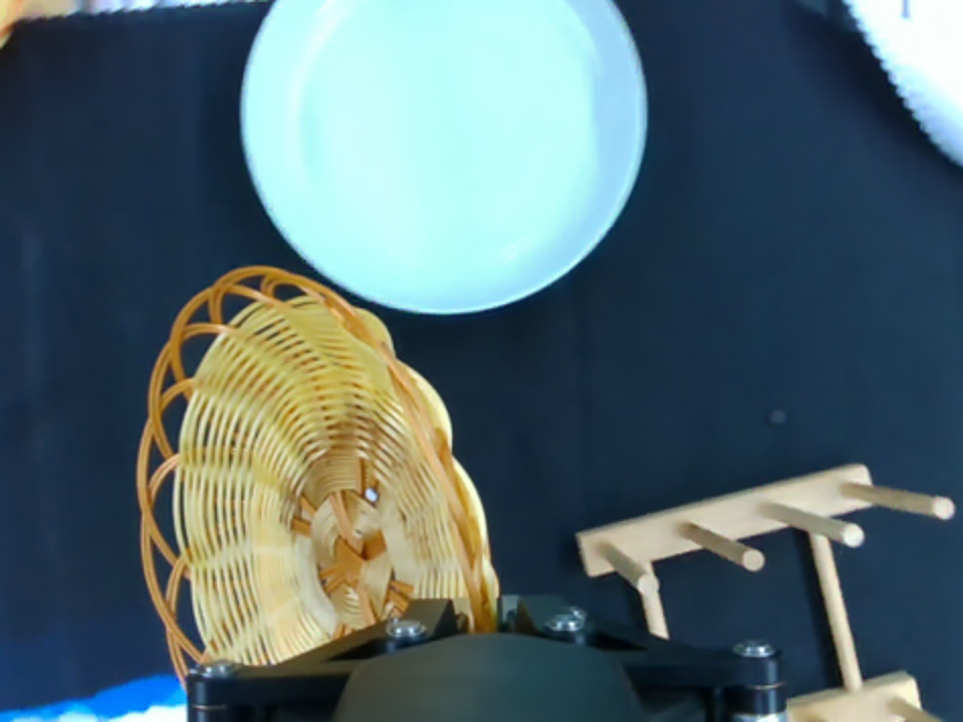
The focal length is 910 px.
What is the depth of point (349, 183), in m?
0.472
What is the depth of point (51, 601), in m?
0.466
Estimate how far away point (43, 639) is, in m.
0.465
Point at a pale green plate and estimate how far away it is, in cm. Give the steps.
Position in the image: (442, 142)
Opposite edges: (246, 157), (641, 157)
Apparent span = 641 - 246 = 395 px
Real span ≈ 19.7 cm
Distance = focal length × real span / apparent span = 910 × 19.7 / 395 = 45.4 cm
